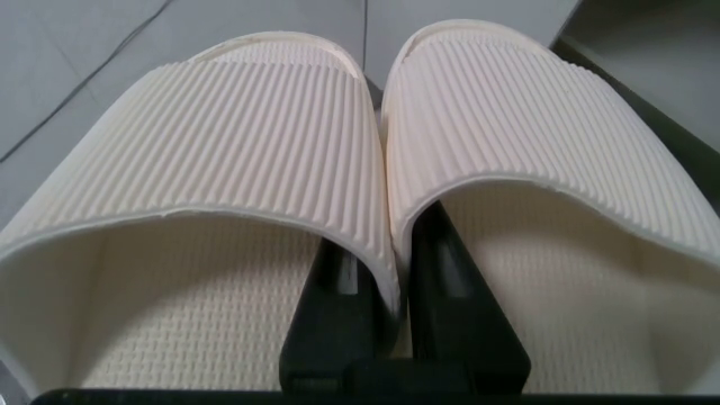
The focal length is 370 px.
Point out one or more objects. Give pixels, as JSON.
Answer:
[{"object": "white slippers", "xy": [270, 146]}]

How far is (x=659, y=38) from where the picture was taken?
15.22 inches

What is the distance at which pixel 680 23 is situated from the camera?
1.246 feet

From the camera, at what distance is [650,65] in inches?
14.96

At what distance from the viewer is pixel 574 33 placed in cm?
40.6

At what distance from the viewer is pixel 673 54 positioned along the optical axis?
0.38 meters

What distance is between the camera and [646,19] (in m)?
0.40

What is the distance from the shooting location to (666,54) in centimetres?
38.1

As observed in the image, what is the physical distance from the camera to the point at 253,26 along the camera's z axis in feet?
2.79
